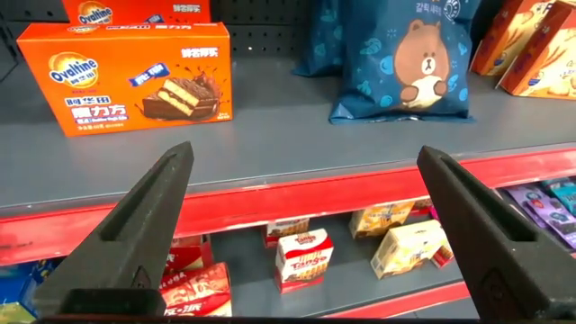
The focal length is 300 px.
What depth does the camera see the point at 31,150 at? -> 11.5in
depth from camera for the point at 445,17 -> 14.2in
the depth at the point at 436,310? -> 28.2in
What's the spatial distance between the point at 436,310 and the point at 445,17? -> 26.3in
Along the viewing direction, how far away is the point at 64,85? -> 11.0in
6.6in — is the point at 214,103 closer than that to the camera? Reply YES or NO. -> NO
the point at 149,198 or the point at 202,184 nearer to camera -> the point at 149,198
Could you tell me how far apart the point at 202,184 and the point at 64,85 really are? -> 6.4in
